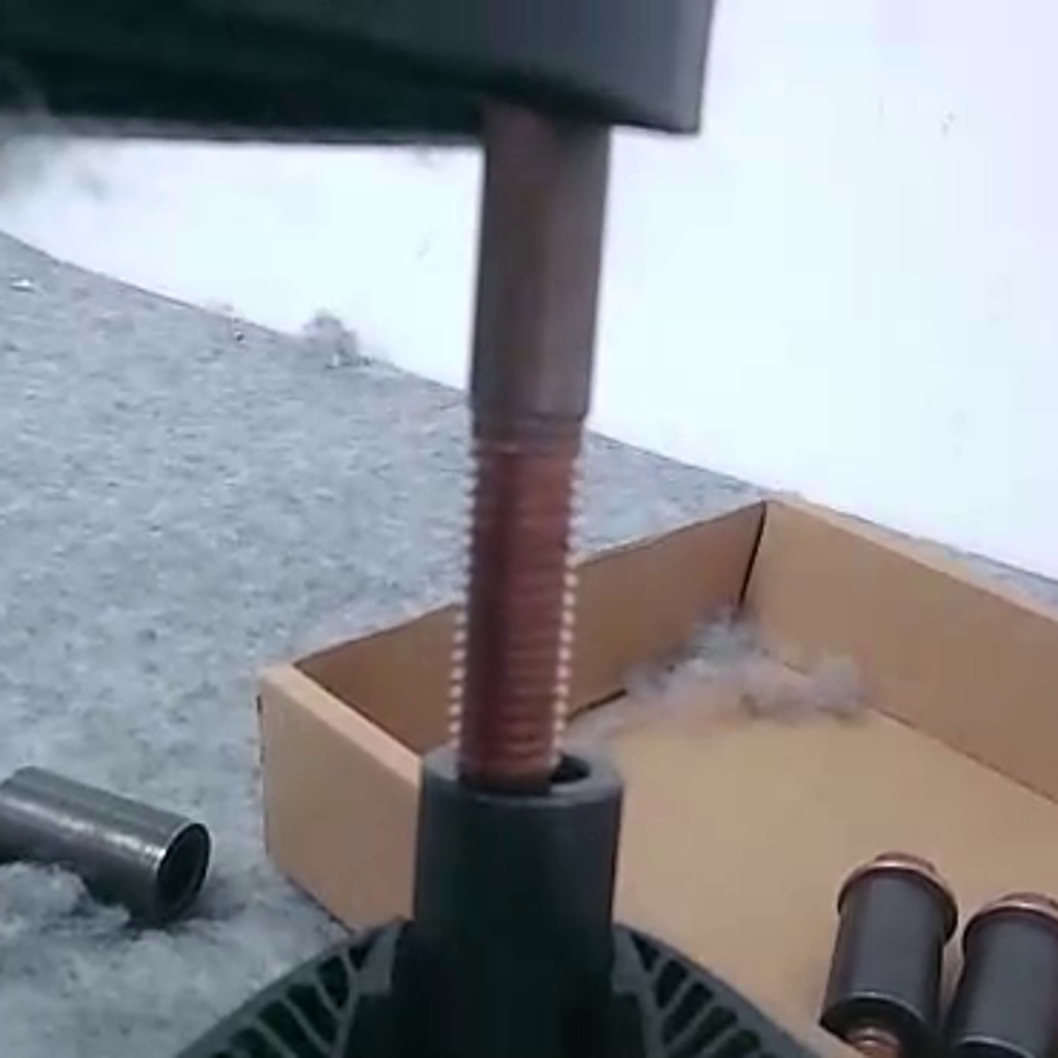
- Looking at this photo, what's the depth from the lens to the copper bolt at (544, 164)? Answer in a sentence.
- The distance from the camera to the copper bolt at (544, 164) comes out to 10.0 cm.
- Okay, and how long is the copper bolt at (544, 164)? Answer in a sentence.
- In the real world, the longest dimension of the copper bolt at (544, 164) is about 5.3 cm.
